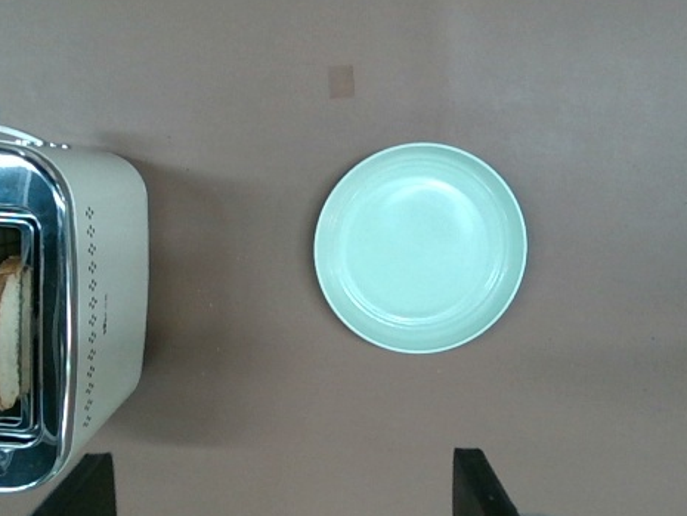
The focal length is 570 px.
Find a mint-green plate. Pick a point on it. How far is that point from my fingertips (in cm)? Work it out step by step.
Where the fingertips would meet: pixel (287, 464), depth ≈ 16.4 cm
Mint-green plate: pixel (421, 247), depth ≈ 55.0 cm
Forward = object depth − fingertip depth = 55.0 − 16.4 = 38.6 cm
Right of the fingertips ≈ 10.4 cm
Down from the fingertips ≈ -6.2 cm
Distance = √(forward² + right² + down²) = √(38.6² + 10.4² + (-6.2)²) = 40.5 cm
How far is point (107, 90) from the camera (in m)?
0.54
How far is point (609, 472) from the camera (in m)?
0.59
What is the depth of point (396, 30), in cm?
53.3
